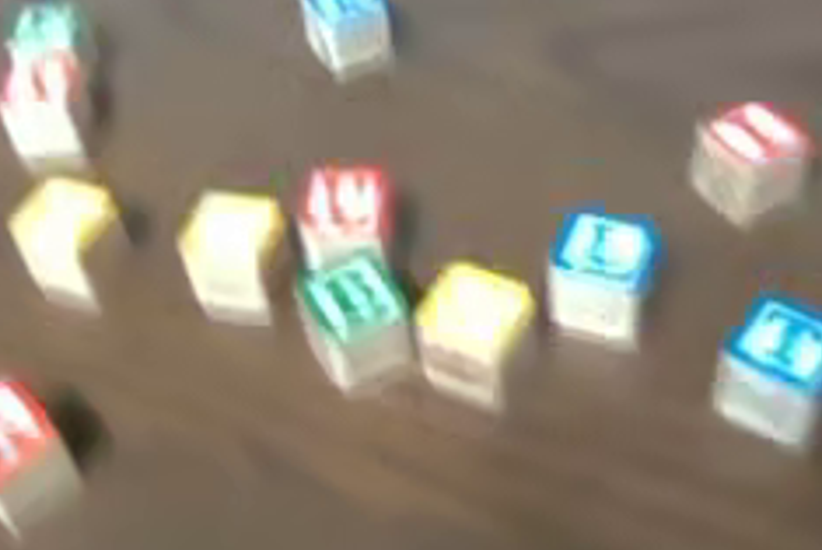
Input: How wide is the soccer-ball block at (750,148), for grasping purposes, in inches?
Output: 1.7 inches
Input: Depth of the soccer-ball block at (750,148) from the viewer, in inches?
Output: 16.1 inches
